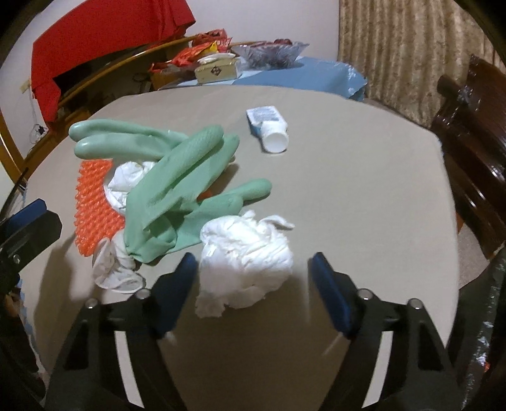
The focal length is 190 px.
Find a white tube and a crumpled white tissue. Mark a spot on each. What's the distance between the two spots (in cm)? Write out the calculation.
White tube: at (269, 127), depth ≈ 19.5 cm
Crumpled white tissue: at (247, 253), depth ≈ 10.0 cm
Difference in the image plane ≈ 11.1 cm
Depth difference = 19.5 − 10.0 = 9.5 cm
Distance = √(difference in the image plane² + depth difference²) = √(11.1² + 9.5²) = 14.6 cm
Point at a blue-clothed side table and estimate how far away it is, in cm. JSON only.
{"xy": [300, 75], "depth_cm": 43.5}
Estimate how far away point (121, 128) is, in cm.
11.4
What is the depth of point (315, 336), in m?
0.09
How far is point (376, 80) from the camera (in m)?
1.38
